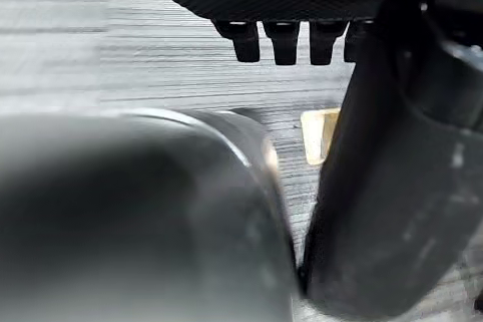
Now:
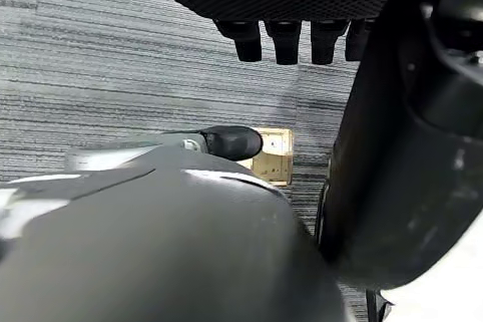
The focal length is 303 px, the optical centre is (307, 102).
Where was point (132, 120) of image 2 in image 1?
hidden
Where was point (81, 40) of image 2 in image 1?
[153, 55]
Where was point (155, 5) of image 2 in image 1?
hidden
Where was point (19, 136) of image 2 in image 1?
hidden
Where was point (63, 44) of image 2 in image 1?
[138, 60]
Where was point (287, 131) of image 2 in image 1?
hidden
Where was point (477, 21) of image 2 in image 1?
moved
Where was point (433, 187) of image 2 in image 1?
on the gripper
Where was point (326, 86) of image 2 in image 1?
hidden
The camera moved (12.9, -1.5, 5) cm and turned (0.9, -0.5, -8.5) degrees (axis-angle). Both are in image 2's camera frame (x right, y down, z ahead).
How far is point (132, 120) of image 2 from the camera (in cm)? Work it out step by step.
Same point in image 1: hidden, so can't triangulate
Depth ~ 55.9 cm
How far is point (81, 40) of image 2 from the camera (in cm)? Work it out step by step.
Same point in image 1: (153, 55)
Lens distortion: small
Without the rotation = (153, 55) rotated by (-0.9, 0.5, 8.5) degrees = (165, 38)
Shift in x = 165 - 81 = 84 px
Pixels from centre = 165 - 307 = -142 px
Depth = (focal length * move right - pixels from centre * move ahead) / shift = (303 * 12.9 - (-142) * 5) / 84 = (3908.7 - (-710)) / 84 = 4618.7 / 84 = 55.0 cm
